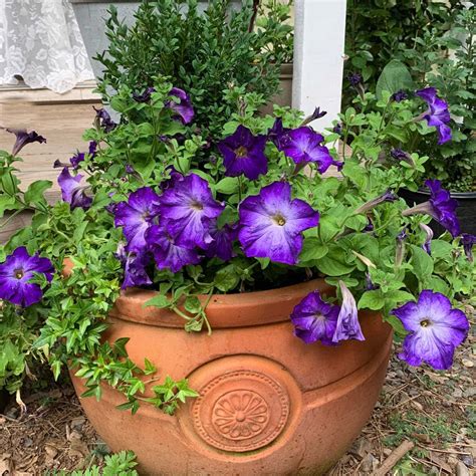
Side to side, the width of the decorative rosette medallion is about 0.108 m.
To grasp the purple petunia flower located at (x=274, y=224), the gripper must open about 0.079 m.
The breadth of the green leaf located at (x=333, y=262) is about 0.033 m.
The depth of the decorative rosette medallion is 1.033 m.
